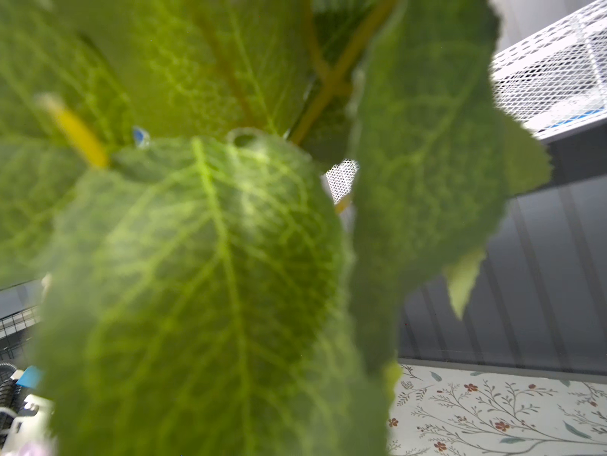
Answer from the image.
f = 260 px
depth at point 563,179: 17.0 in
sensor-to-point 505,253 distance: 19.3 in
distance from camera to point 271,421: 1.9 in
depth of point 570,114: 12.7 in
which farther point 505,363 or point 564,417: point 505,363
